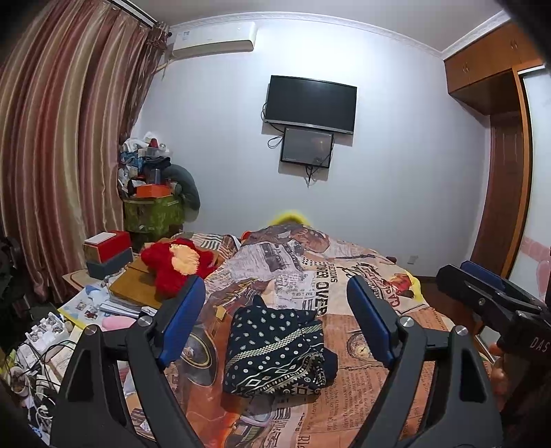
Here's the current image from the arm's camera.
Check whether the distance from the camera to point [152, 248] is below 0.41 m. no
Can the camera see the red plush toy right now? yes
